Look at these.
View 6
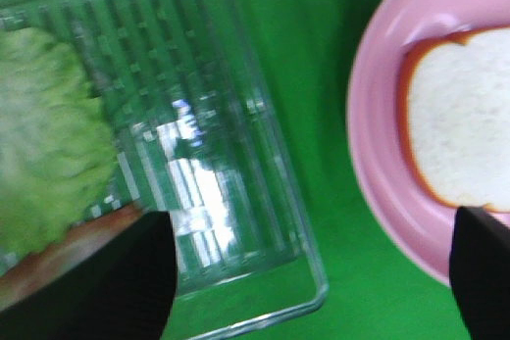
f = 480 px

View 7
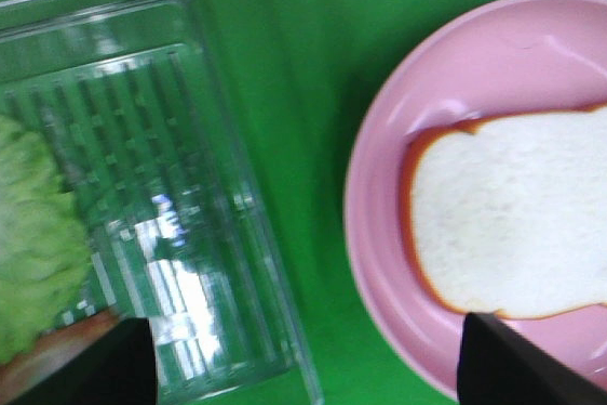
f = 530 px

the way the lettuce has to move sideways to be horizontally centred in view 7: right.
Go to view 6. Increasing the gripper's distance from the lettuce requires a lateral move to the right.
